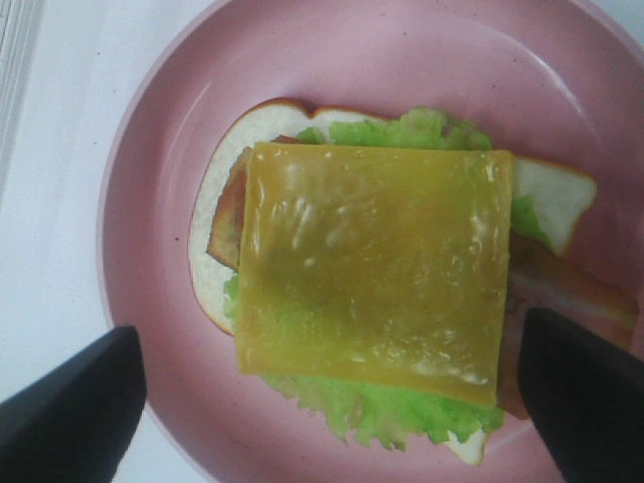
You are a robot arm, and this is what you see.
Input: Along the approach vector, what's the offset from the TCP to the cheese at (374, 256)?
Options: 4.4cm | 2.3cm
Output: 4.4cm
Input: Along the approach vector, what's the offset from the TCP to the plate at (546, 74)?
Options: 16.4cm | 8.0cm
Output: 8.0cm
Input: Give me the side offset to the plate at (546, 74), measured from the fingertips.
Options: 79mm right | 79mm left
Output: 79mm right
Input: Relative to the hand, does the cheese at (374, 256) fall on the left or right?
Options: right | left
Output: right
